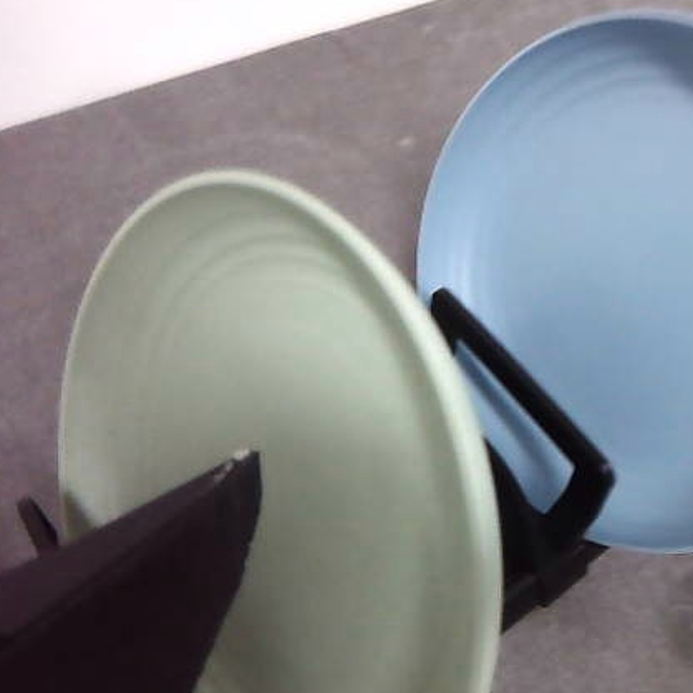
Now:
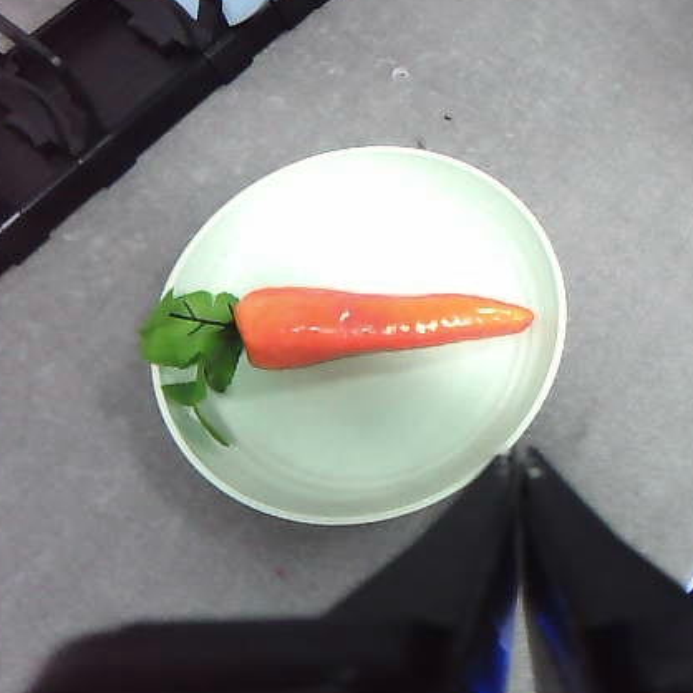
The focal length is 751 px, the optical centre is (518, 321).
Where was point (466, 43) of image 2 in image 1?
out of view
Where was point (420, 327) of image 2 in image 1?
out of view
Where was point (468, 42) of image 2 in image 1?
out of view
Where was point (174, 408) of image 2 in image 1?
out of view
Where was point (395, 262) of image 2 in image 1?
out of view
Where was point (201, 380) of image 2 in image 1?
out of view
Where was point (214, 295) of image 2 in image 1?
out of view
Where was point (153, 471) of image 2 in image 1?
out of view
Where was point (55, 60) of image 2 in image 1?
hidden
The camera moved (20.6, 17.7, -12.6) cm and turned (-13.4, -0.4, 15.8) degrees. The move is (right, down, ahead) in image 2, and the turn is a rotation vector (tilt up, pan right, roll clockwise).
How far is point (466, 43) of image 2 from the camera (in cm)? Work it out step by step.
Match in image 1: out of view, so can't triangulate
Estimated depth ~ 47.0 cm
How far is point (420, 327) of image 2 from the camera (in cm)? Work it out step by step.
Match in image 1: out of view, so can't triangulate
Estimated depth ~ 37.0 cm
